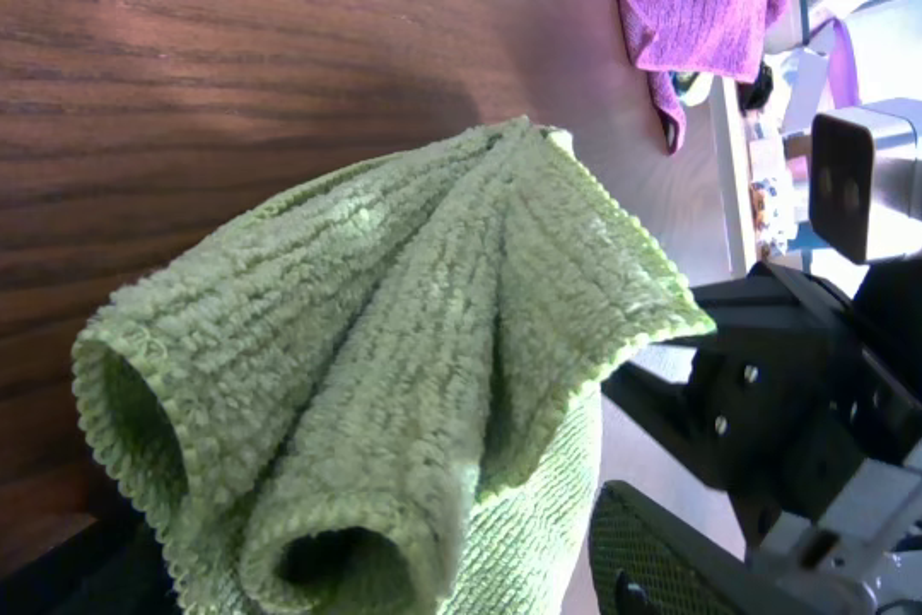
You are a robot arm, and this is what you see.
In the picture, do the jaws of the gripper sit to the left or to the right of the purple cloth near 687,35? Answer: left
Across the image, toward the purple cloth near 687,35, which way does the green cloth near 338,378 need to go? Left or right? Answer: right
Based on this camera view, which vertical direction (down or up) decreases the gripper's distance from the purple cloth near 687,35? Answer: up
